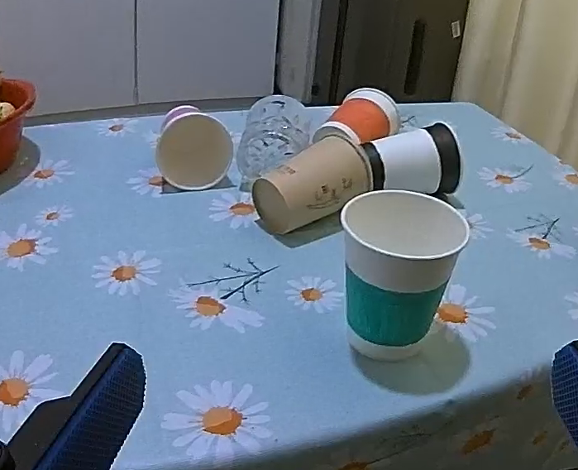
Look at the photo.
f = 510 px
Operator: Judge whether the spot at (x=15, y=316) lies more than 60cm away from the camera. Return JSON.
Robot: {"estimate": false}
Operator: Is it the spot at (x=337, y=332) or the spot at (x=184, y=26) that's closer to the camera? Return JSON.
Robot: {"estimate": "spot at (x=337, y=332)"}
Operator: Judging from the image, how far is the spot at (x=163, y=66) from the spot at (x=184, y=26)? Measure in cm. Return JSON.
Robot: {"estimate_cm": 15.8}
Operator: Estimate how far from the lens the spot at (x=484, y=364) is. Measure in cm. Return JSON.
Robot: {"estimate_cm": 31.6}
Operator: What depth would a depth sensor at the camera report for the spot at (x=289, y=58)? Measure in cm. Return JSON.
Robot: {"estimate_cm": 172.1}
